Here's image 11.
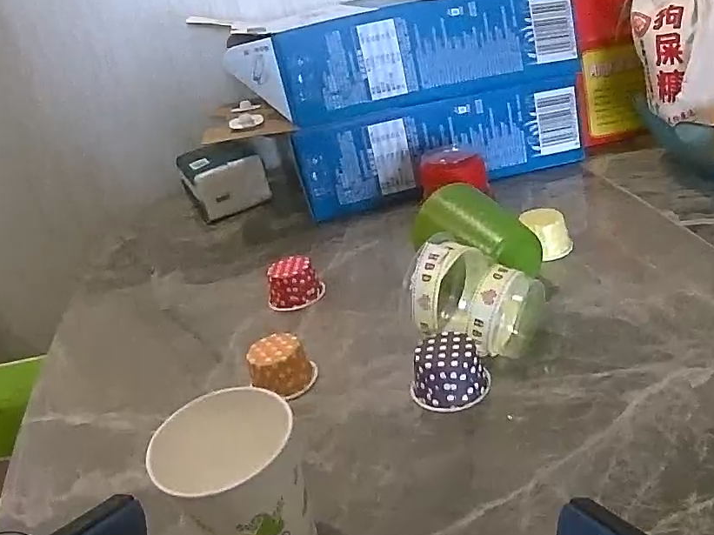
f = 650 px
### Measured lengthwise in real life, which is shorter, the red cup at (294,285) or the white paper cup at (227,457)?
The red cup

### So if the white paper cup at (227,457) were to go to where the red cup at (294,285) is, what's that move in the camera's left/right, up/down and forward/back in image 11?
Right 1.6 centimetres, up 10.5 centimetres, forward 21.3 centimetres

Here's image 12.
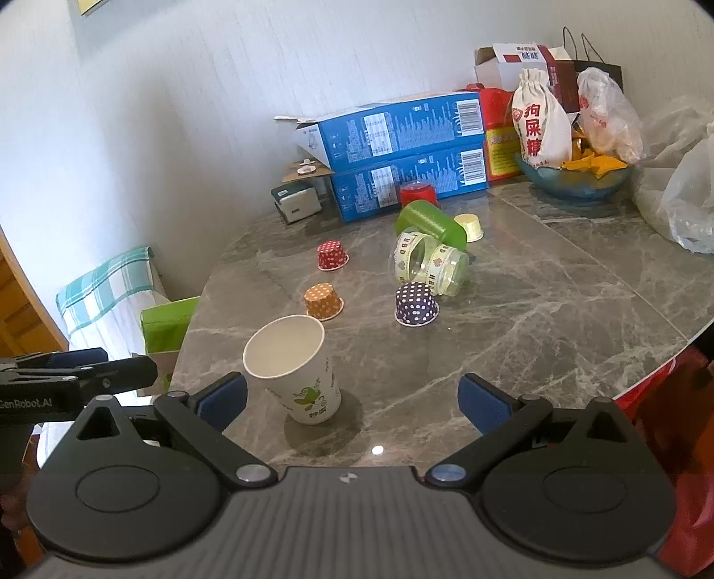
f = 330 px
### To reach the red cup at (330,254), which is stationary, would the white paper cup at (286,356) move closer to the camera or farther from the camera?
Farther

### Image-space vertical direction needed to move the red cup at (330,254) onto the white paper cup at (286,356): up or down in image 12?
Down

